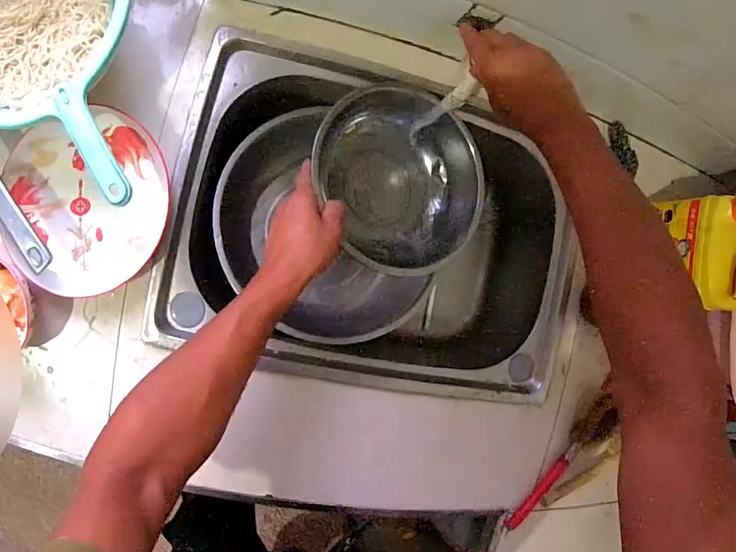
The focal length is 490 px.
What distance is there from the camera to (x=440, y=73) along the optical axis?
22.75 inches

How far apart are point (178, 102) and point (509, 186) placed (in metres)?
0.53

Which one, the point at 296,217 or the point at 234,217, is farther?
the point at 234,217

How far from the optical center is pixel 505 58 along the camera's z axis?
385mm

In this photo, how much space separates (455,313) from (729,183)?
2.014 feet

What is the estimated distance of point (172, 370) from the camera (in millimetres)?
355

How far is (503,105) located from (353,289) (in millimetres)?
343

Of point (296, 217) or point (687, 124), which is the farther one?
point (687, 124)

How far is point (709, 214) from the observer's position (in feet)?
1.66

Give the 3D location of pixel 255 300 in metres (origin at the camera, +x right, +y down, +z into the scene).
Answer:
(-0.098, 0.021, 0.416)

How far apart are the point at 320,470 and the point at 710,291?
0.54 metres

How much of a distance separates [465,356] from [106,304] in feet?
1.82

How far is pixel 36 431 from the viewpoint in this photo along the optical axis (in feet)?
1.56

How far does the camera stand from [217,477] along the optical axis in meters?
0.54

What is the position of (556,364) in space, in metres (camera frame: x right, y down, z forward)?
(0.268, 0.128, 0.645)

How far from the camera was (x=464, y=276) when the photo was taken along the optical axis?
766 millimetres

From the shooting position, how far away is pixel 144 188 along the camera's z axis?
481 millimetres

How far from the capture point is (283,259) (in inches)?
17.36

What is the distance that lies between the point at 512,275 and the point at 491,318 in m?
0.08

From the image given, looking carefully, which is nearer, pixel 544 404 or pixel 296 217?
pixel 296 217

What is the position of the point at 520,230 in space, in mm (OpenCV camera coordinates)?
(255, -75, 783)
